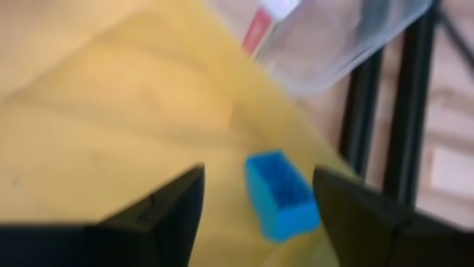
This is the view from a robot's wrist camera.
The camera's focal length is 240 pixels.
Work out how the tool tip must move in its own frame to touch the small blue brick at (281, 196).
Right 0.021 meters, then down 0.048 meters, then forward 0.051 meters.
